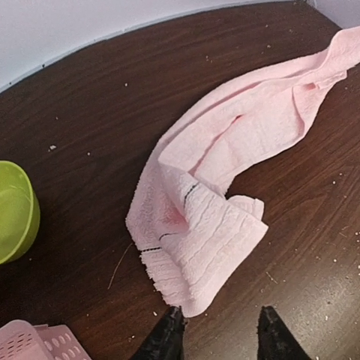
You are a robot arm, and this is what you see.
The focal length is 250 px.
the lime green bowl seen at (1,214) fingertip range ... 28.4 centimetres
the pink towel seen at (226,158) range from camera ... 29.2 centimetres
side shift to align with the pink towel seen at (226,158) ... 0.7 centimetres right
